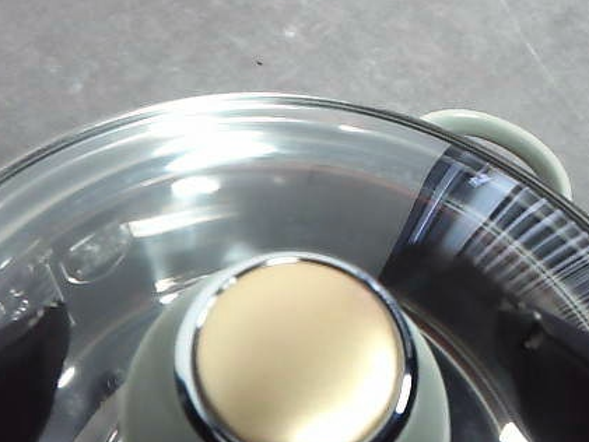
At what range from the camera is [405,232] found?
23.4cm

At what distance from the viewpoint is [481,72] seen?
448 millimetres

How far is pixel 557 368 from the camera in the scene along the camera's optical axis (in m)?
0.11

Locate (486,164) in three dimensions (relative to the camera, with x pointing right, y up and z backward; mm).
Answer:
(67, 20, -224)

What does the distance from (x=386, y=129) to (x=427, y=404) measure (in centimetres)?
12.0

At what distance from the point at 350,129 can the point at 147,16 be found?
11.34 inches

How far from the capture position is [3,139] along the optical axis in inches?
15.27

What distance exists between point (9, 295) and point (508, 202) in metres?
0.17

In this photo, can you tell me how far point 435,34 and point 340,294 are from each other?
38.0 cm

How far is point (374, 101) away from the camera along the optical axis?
1.399ft

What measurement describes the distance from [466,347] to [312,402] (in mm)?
139

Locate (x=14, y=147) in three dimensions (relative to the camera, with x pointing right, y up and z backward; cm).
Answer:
(-17.1, 4.5, -38.4)

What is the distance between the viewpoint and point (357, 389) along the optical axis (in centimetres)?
12.1

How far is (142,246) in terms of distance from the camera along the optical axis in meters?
0.22

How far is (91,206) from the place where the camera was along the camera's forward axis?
0.673 ft

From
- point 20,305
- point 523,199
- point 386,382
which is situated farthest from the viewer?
point 523,199

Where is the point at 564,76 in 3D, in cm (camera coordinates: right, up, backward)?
(19.1, 10.3, -45.1)

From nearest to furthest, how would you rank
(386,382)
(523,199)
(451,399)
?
(386,382) < (523,199) < (451,399)

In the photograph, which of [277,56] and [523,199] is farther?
[277,56]

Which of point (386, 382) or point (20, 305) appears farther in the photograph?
point (20, 305)

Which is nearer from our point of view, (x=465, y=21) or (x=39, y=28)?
(x=39, y=28)

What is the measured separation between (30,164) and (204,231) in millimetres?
62

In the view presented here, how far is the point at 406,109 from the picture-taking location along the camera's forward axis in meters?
0.42
